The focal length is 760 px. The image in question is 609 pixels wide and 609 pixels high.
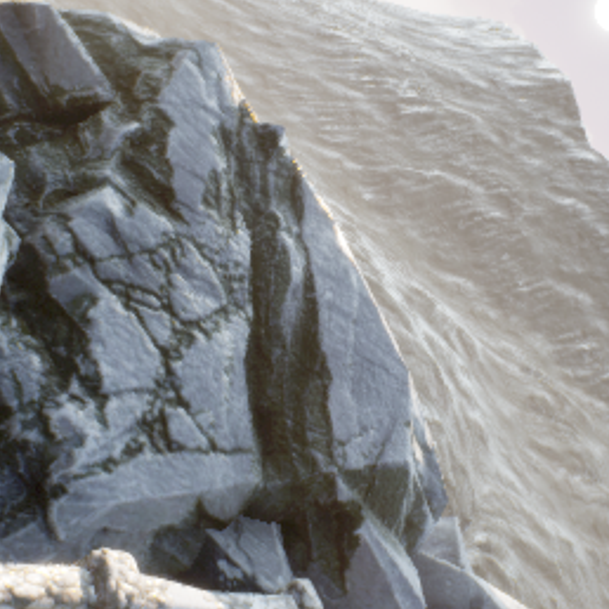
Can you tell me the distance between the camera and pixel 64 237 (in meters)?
14.1

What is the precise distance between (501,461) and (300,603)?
41.3 metres

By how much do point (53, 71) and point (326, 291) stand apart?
311 inches

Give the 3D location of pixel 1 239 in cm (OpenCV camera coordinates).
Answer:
(-448, -107, 1219)

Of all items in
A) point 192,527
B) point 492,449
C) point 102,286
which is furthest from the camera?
point 492,449

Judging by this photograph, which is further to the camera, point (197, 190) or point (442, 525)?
point (442, 525)

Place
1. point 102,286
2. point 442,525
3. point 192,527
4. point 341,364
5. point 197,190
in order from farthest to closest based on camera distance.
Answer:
point 442,525
point 341,364
point 197,190
point 192,527
point 102,286

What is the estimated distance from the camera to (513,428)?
2388 inches

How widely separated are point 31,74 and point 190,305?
6524 millimetres

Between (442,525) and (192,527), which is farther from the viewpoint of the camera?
(442,525)

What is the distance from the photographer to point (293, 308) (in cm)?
1780

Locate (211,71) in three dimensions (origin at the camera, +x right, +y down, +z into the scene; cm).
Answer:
(-222, -581, 1859)

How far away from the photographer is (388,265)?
6507 cm

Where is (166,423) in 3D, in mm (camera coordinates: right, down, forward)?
(-2281, 1975, 14047)

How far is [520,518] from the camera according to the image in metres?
46.9

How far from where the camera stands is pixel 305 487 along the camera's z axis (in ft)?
54.9

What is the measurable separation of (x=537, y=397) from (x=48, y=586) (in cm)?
6390

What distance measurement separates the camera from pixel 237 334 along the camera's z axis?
16091 millimetres

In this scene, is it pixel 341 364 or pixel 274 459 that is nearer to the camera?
pixel 274 459

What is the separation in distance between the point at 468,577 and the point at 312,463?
8965 millimetres

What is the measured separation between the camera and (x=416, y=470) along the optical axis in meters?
20.4

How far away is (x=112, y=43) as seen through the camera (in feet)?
65.2

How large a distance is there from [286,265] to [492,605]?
1202 centimetres
